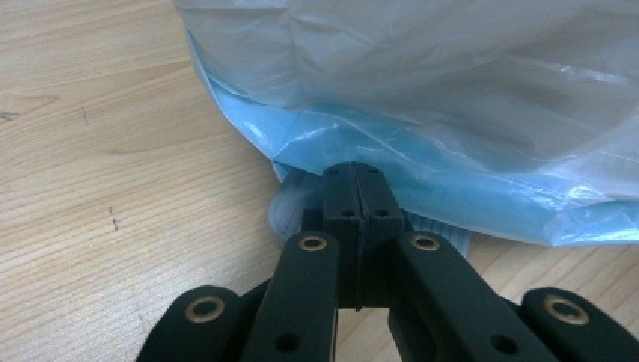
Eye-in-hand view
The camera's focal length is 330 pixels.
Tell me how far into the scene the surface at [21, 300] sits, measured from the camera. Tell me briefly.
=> Close to 10.9cm.
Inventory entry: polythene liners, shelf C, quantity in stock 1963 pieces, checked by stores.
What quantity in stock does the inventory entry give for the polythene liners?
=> 1963 pieces
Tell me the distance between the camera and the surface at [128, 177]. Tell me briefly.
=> I'd say 14.1cm.
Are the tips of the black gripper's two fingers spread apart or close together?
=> close together
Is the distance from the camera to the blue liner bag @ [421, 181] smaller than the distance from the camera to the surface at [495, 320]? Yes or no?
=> No.
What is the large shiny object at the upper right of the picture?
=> a plastic bag
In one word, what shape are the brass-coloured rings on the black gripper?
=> round
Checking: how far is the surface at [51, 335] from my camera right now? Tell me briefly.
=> Maybe 10.3cm.
